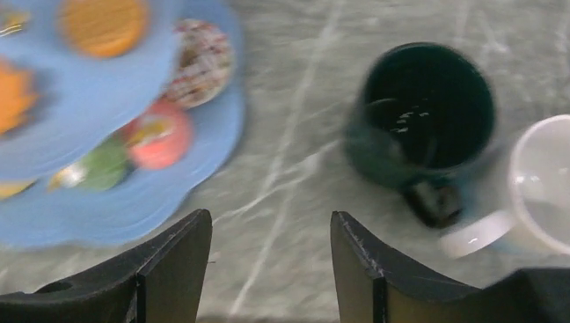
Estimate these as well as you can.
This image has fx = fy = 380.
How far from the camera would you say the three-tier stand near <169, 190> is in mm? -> 298
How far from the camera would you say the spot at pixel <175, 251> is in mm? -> 101
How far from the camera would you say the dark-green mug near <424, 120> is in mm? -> 307
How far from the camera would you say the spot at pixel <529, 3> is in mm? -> 362
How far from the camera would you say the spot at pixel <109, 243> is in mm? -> 281
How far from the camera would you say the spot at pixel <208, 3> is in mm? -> 328
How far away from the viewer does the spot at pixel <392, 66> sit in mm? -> 263
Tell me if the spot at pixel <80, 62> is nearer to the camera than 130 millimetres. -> no
